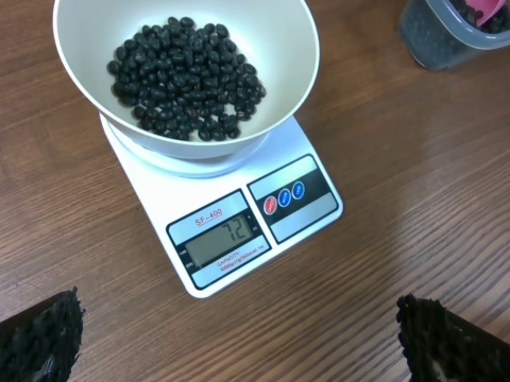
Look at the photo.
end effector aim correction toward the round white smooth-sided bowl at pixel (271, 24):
right by 17 mm; up by 72 mm
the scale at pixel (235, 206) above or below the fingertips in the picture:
above
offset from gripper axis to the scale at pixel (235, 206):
left by 12 mm; down by 59 mm
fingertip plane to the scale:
171 mm
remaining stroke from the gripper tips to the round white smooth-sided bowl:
237 mm
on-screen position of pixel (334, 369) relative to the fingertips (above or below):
below
